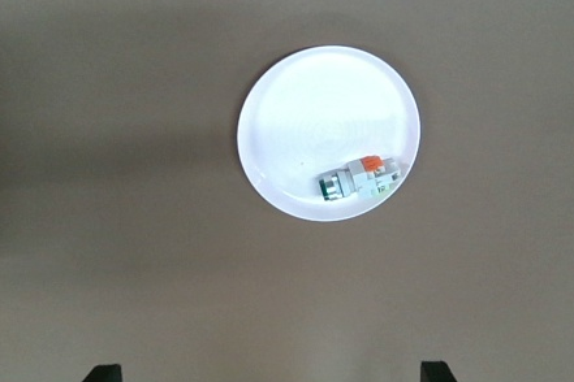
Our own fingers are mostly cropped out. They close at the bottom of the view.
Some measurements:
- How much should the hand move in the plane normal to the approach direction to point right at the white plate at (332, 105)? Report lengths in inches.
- right 1.7 inches and up 4.1 inches
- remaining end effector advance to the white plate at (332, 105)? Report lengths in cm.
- ~35.8 centimeters
